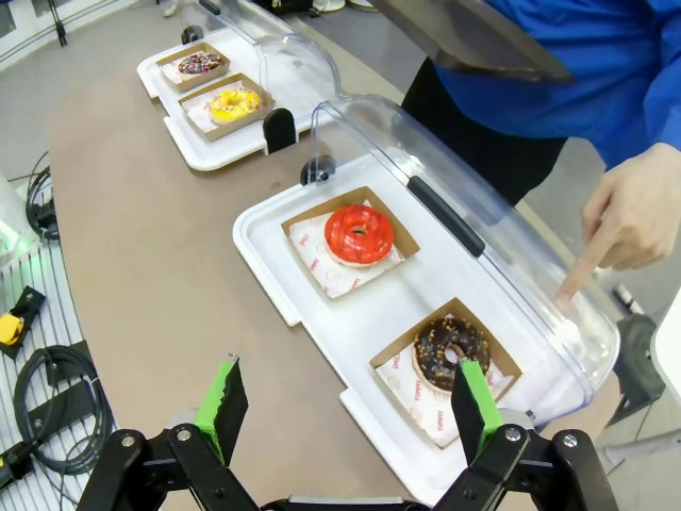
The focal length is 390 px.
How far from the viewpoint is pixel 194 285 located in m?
0.491

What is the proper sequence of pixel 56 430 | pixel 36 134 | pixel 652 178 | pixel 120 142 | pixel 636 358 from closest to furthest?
pixel 652 178 < pixel 56 430 < pixel 120 142 < pixel 636 358 < pixel 36 134

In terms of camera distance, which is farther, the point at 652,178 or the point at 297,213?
the point at 297,213

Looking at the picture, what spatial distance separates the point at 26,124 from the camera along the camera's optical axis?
192.2cm

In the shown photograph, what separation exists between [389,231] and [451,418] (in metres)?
0.251

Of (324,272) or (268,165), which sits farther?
(268,165)

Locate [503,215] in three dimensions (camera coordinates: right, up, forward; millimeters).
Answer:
(160, 48, 354)

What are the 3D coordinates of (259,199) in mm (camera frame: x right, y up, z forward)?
(-124, 97, 568)

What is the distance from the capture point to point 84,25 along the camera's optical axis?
271.4 cm

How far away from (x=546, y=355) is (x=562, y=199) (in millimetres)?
1766

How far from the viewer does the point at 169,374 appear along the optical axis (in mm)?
430

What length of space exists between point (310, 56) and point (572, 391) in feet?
1.917

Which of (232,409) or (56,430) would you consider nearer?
(232,409)

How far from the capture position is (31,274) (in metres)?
0.632

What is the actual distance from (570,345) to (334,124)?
0.355 metres

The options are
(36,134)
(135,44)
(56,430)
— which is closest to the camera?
(56,430)

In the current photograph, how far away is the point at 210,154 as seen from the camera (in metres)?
0.594

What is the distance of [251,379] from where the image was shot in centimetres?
43.6

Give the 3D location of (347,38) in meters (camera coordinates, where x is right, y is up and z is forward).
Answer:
(0.045, 1.635, 2.474)

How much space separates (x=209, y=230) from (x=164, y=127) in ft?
0.913

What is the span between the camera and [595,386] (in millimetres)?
276

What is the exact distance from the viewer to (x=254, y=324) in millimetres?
471

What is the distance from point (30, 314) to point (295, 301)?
0.567 meters
